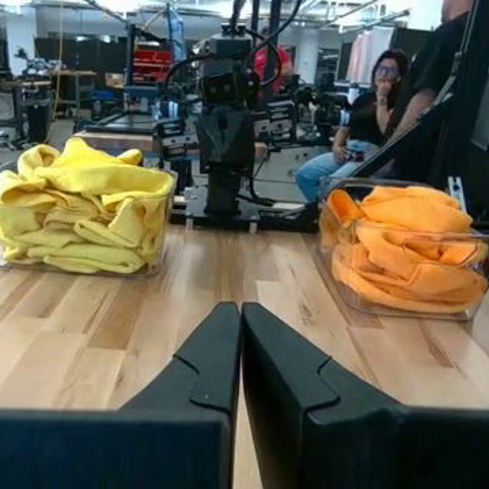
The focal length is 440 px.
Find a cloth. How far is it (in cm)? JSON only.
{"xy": [406, 265], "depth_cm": 48.3}
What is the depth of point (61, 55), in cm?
435.0
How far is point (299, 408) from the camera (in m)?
0.060
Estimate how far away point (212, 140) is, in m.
0.562
